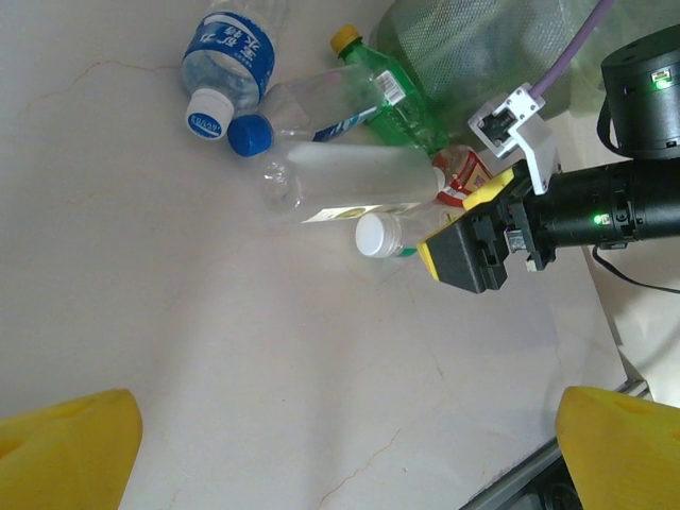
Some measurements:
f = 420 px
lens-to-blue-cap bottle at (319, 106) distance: 35.2 cm
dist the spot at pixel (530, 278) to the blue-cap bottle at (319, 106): 38.7 cm
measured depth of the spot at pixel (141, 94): 31.1 cm
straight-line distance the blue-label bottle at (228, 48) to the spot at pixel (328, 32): 20.7 cm
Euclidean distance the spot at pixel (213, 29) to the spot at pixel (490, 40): 25.0 cm
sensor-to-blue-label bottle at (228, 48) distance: 29.5 cm
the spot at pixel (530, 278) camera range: 57.0 cm
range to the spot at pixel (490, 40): 38.6 cm
